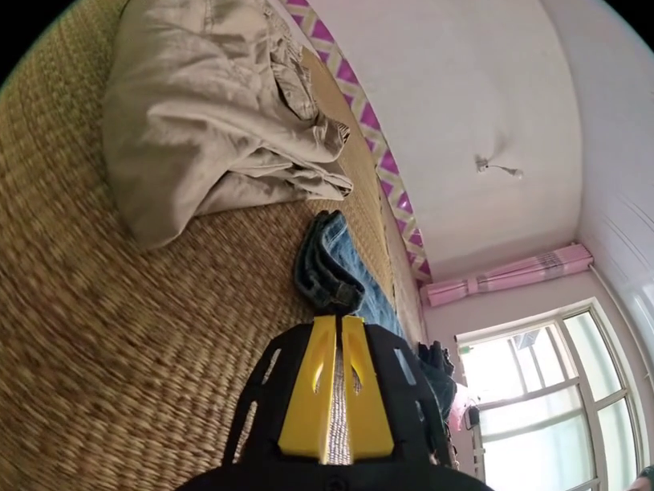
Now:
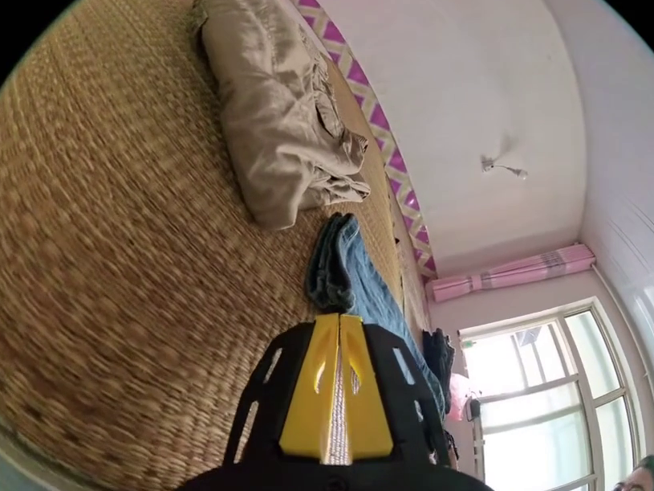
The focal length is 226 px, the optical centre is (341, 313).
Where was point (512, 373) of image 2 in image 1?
[510, 378]
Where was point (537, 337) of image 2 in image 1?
[535, 340]
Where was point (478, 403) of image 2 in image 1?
[477, 410]
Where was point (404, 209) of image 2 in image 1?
[397, 212]
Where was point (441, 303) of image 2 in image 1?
[437, 308]
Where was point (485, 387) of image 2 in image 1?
[483, 394]
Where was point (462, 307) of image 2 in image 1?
[458, 311]
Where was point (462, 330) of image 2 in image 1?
[459, 335]
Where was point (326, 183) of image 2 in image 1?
[284, 172]
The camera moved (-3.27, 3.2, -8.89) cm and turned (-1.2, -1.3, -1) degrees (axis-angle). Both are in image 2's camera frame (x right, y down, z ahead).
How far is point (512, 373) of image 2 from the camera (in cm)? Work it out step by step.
Match in image 1: (510, 378)
Lens distortion: too large to triangulate
Depth by eye ≈ 210.3 cm
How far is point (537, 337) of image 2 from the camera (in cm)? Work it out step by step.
Match in image 1: (535, 340)
Lens distortion: too large to triangulate
Depth by eye ≈ 214.8 cm
